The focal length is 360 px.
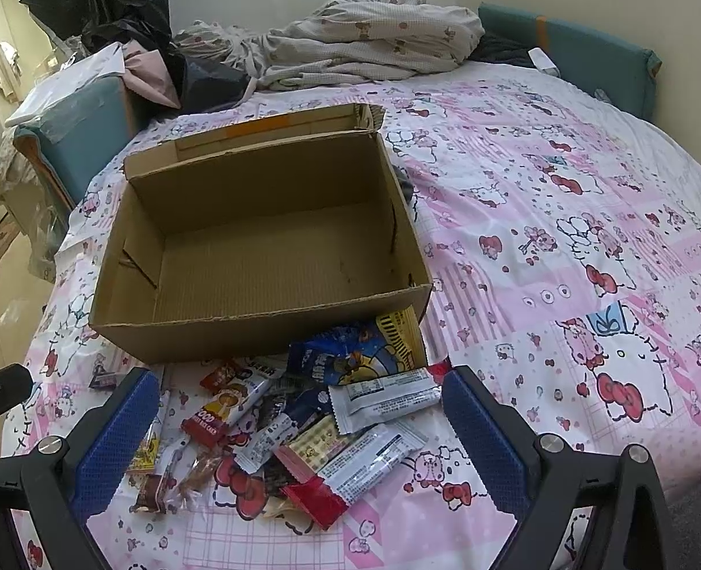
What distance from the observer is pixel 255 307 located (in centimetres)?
34.8

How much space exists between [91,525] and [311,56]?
3.821 ft

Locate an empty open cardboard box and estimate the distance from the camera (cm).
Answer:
[258, 255], 38.4 cm

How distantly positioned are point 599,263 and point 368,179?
0.293 metres

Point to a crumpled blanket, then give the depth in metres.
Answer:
[372,31], 0.851 metres

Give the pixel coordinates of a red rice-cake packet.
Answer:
[217, 420]

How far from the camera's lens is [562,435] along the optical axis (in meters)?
0.235

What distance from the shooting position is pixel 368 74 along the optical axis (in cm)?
91.7

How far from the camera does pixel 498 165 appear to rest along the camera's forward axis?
0.504 m

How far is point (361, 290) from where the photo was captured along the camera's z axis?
0.358m

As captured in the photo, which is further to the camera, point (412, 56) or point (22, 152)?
point (412, 56)

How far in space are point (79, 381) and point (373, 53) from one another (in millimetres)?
1073

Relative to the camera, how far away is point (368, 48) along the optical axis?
89.4 cm

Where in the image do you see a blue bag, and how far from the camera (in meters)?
[349,353], 0.264 meters

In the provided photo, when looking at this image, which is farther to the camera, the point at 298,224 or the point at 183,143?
the point at 183,143

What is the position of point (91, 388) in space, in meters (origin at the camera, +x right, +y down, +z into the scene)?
(-0.267, 0.114, 0.289)

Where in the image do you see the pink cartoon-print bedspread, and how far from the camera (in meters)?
(573, 232), 0.380 meters

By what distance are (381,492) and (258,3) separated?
1819mm

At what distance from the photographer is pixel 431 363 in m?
0.307

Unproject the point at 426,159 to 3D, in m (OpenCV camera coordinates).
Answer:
(0.125, -0.197, 0.531)

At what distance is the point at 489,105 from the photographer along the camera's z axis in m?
0.701

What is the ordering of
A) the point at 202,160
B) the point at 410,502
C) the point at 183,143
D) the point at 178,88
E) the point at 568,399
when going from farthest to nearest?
the point at 178,88 → the point at 183,143 → the point at 202,160 → the point at 568,399 → the point at 410,502
